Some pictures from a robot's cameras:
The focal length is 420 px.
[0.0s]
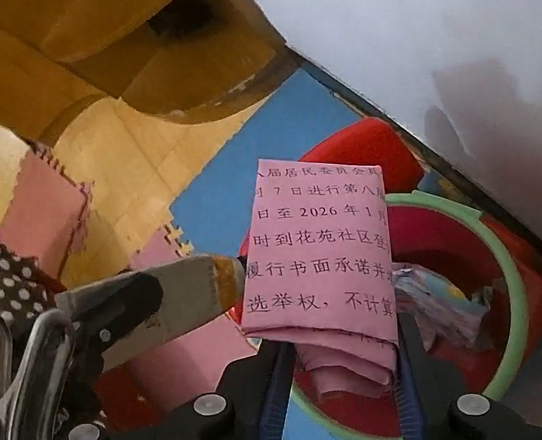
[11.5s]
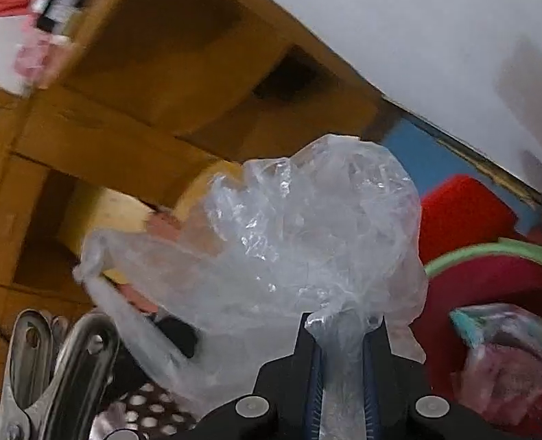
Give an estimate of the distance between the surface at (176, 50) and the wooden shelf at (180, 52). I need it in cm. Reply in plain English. roughly 1.5 cm
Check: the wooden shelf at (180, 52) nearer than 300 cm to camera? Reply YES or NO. YES
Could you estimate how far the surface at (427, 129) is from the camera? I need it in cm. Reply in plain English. Around 98.2 cm.
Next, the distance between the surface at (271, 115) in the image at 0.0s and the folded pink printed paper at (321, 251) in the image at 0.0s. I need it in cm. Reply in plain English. roughly 98.4 cm
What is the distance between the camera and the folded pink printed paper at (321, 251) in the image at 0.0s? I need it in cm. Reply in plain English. The depth is 11.6 cm.
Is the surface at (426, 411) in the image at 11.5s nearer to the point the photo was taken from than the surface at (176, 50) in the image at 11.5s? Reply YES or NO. YES
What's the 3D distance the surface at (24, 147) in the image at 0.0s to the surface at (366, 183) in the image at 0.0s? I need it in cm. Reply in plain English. Best guess: 186.3 cm.
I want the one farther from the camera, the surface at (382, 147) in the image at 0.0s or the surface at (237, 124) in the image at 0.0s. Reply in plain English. The surface at (237, 124) in the image at 0.0s.
